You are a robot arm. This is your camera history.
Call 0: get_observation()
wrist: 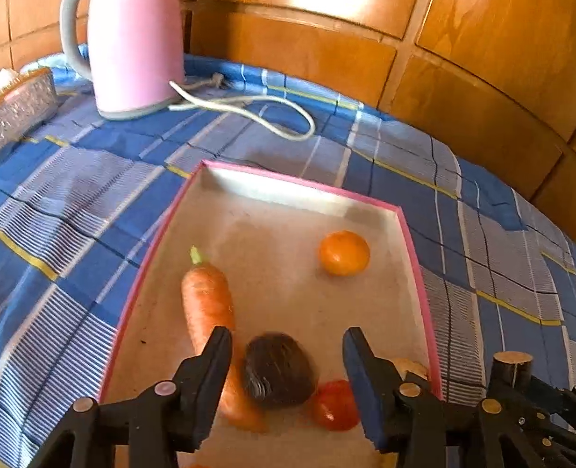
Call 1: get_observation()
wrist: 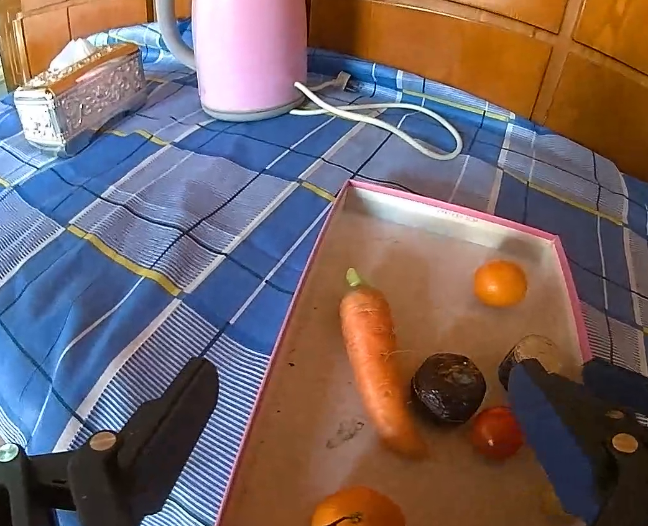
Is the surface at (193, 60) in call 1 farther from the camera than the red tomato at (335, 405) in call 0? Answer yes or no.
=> yes
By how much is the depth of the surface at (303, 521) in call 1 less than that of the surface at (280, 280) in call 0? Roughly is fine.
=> 0.05 m
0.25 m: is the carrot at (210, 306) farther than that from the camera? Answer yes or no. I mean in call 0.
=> no
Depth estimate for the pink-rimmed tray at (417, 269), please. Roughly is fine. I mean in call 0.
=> roughly 0.20 m
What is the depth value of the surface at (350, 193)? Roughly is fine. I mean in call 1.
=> roughly 0.30 m
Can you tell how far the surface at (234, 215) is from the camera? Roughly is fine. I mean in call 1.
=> roughly 0.31 m
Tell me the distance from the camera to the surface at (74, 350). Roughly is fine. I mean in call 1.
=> roughly 0.20 m
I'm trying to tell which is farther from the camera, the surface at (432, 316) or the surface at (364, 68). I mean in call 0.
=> the surface at (364, 68)
